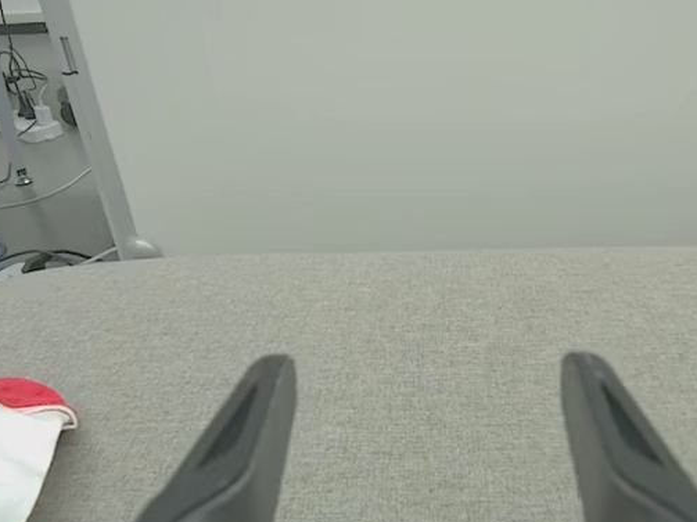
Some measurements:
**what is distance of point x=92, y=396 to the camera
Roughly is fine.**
35 centimetres.

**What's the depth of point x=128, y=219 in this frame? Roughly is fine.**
77 centimetres.

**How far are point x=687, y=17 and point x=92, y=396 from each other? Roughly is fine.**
55 centimetres.

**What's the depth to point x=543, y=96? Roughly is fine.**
62 centimetres.

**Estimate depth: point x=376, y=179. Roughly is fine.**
69 centimetres.

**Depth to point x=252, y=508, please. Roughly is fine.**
8 centimetres.

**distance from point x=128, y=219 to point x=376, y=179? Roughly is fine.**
28 centimetres.

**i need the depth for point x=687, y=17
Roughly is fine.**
57 centimetres.

